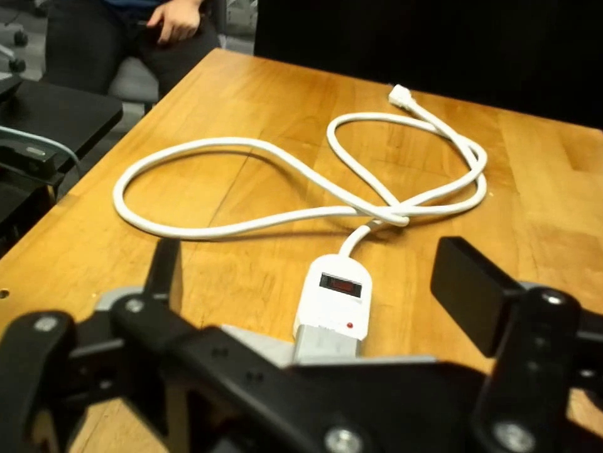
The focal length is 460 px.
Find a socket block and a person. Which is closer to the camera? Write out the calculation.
Socket block: at (334, 298), depth ~ 33.9 cm
Person: at (178, 22), depth ~ 115.4 cm
Depths: 33.9 < 115.4
Closer: socket block
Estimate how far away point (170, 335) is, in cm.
9.6
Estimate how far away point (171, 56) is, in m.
1.23
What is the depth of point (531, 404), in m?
0.07
